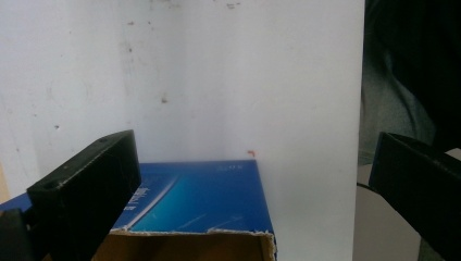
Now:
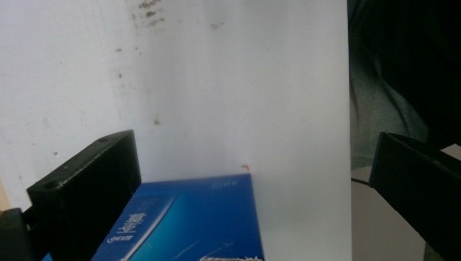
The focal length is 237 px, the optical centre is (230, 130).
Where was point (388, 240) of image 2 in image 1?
[382, 248]
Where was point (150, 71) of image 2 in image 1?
[161, 47]
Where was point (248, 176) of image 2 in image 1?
[254, 162]
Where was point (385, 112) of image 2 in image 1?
[393, 109]
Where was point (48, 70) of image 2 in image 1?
[56, 39]
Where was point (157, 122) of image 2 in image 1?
[164, 100]
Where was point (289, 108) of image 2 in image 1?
[300, 94]
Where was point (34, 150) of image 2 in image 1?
[35, 122]
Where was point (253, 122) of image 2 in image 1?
[263, 106]
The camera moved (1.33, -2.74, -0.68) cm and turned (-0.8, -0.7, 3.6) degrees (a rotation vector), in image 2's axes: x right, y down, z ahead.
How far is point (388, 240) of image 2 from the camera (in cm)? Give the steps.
Match in image 1: (382, 248)
Lens distortion: small
Corrected for the turn = (382, 248) rotated by (0.8, 0.7, -3.6) degrees = (392, 235)
Parallax in y = 235 - 240 = -5 px, too small to triangulate
Depth by eye ≈ 108.6 cm
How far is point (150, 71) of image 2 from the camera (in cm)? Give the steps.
Match in image 1: (161, 47)
Lens distortion: small
Corrected for the turn = (161, 47) rotated by (0.8, 0.7, -3.6) degrees = (159, 48)
Parallax in y = 48 - 71 = -23 px
Pixels from centre = 48 - 130 = -82 px
Depth = (focal length * move down - pixels from centre * move ahead) / parallax = (237 * (-2.74) - (-82) * (-0.68)) / (-23) = (-649.38 - 55.76) / (-23) = -705.14 / (-23) = 30.7 cm
